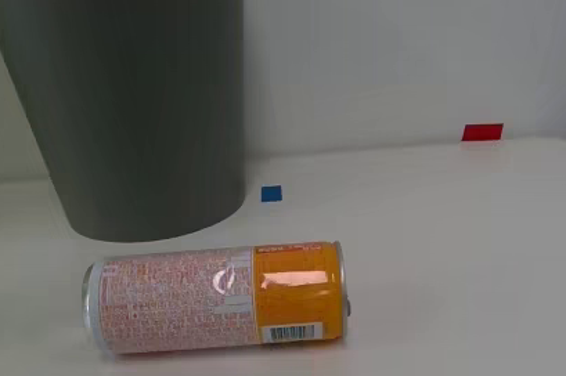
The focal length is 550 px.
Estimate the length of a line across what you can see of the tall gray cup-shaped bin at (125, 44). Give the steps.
Physical span ≈ 16.6 cm
Opposite edges: (7, 64), (242, 64)
Span in pixels = 242 - 7 = 235 px
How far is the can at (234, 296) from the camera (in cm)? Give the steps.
Physical span ≈ 13.1 cm
Opposite edges: (84, 308), (345, 288)
Span in pixels = √((345 - 84)² + (308 - 288)²) = 262 px
Depth = focal length · physical span / span in pixels = 550 · 13.1 / 262 = 27.5 cm
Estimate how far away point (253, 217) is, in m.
0.452
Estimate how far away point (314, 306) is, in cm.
27.3
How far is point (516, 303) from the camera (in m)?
0.322
